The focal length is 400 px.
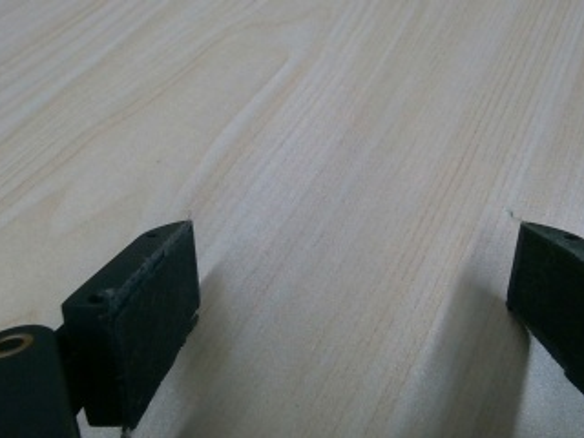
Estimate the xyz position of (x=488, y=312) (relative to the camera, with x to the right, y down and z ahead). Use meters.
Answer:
(0.051, 0.024, 0.099)

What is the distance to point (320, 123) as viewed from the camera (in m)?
0.13

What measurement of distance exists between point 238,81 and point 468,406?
122 millimetres

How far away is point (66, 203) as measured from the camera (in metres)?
0.12

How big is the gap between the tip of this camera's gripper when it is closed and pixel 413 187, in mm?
26

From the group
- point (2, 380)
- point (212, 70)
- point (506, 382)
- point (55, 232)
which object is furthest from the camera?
point (212, 70)

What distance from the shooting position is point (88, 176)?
0.412ft

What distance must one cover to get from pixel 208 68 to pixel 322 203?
2.75 inches

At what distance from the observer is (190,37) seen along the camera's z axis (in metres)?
0.15

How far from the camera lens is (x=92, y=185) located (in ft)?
0.41

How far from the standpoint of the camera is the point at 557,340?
0.242 ft

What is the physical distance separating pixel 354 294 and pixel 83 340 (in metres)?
0.06

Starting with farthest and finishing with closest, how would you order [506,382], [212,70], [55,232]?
1. [212,70]
2. [55,232]
3. [506,382]

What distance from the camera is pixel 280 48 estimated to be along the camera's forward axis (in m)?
0.15

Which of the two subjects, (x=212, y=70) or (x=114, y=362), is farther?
(x=212, y=70)

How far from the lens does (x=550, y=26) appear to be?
149 mm

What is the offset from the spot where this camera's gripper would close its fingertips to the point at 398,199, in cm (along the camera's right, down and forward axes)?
(1.4, -1.3, 0.3)

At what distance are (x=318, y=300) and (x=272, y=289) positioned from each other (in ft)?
0.04

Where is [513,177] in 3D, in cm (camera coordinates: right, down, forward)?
(6.8, -1.3, 11.7)

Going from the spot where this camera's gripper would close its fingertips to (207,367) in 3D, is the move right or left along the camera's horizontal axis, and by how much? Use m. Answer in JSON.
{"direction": "left", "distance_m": 0.038}

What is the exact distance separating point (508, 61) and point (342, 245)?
9.8cm

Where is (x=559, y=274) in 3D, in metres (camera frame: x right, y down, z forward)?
(0.052, 0.011, 0.073)

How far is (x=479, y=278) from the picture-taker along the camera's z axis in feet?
0.34

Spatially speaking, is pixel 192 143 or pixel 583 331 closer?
pixel 583 331

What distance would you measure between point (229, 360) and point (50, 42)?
0.14 meters

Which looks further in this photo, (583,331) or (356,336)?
(356,336)

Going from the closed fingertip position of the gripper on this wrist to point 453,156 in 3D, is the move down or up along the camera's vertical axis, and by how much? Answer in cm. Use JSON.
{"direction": "up", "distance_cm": 2.8}
